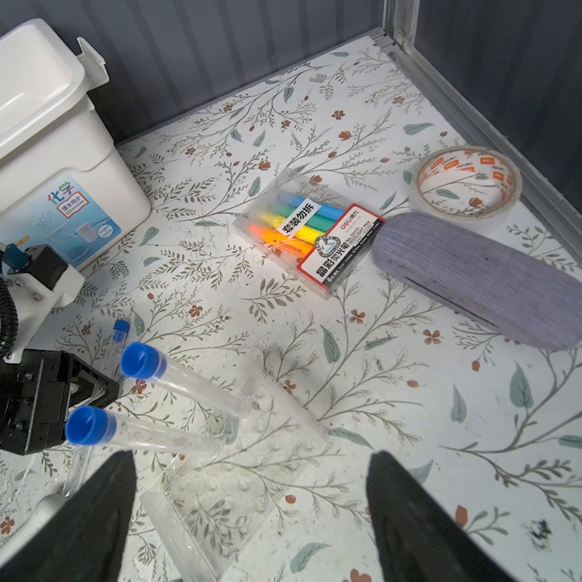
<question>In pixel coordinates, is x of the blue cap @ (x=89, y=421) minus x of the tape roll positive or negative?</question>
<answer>Negative.</answer>
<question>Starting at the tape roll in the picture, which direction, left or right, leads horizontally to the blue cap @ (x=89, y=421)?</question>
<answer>Left.</answer>
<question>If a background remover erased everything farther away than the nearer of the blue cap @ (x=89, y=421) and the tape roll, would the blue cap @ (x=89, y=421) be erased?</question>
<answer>No.</answer>
